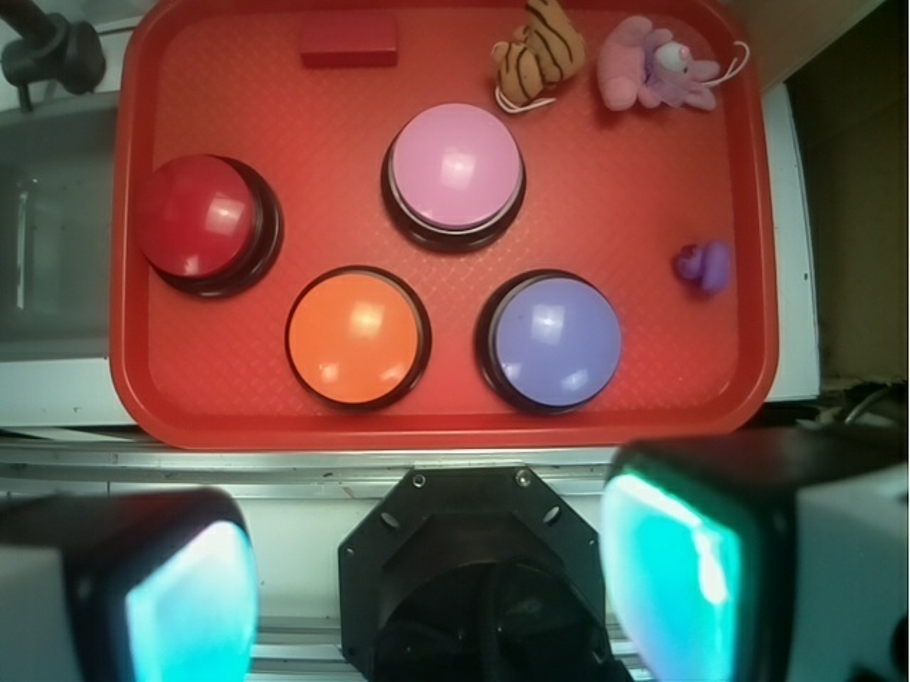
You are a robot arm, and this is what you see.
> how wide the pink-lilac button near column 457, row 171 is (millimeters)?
~76 millimeters
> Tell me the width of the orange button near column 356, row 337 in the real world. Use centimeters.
~8.0 centimeters
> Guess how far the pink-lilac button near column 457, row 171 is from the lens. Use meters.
~0.262 meters
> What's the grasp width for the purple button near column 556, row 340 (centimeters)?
~7.4 centimeters
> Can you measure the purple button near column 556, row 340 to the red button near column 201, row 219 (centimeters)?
~21.1 centimeters
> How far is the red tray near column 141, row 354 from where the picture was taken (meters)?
~0.292 meters
